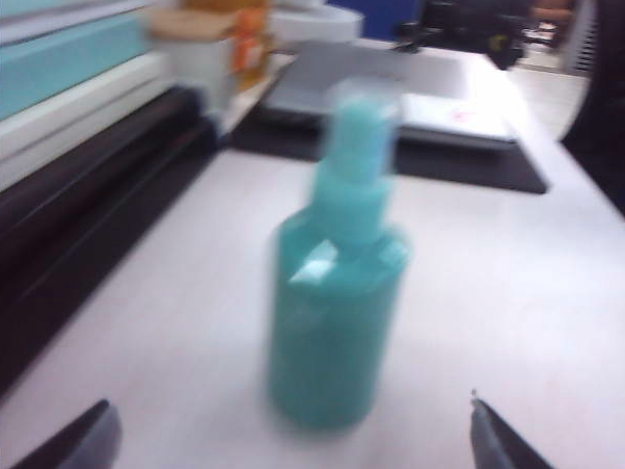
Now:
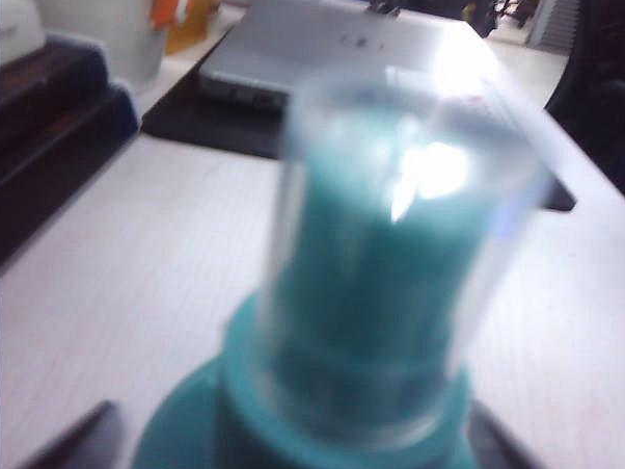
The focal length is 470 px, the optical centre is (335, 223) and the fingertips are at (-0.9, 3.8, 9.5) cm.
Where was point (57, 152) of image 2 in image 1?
[177, 159]
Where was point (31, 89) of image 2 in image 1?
[161, 118]
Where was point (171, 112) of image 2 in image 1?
[247, 133]
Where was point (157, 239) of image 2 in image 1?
[243, 212]
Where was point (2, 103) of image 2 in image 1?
[145, 128]
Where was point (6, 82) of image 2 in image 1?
[147, 114]
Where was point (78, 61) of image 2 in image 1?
[186, 100]
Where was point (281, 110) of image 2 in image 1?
[322, 128]
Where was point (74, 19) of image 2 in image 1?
[184, 70]
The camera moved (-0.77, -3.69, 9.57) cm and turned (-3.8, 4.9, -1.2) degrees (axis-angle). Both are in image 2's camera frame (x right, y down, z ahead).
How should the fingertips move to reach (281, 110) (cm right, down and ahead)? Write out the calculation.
Same point in image 1: (322, 128)
Lens distortion: small, but the shift is too small to rely on once the turn is undone
Depth by eye: about 31.4 cm
Right of the camera = (x - centre x) * depth / focal length = (281 - 335) * 31.4 / 470 = -3.6 cm
Down from the camera = (y - centre y) * depth / focal length = (110 - 223) * 31.4 / 470 = -7.5 cm
From the fingertips = (right, down, depth) - fingertips = (-3.6, -7.5, 31.4) - (-0.9, 3.8, 9.5) = (-2.7, -11.3, 21.9) cm
Between the fingers? no
